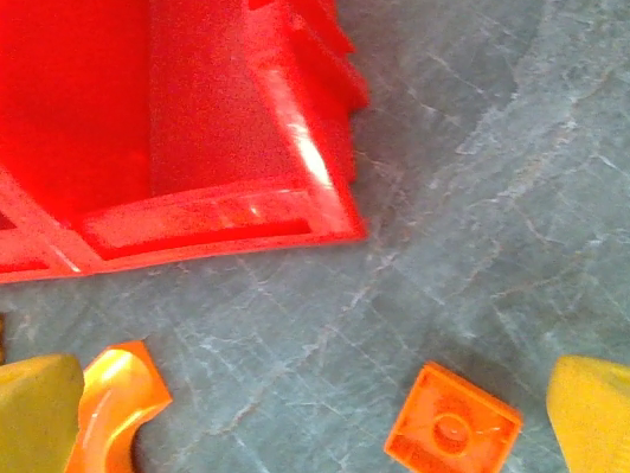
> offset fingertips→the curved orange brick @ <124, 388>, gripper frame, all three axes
8.3 centimetres to the left, then 8.7 centimetres down, then 7.6 centimetres forward
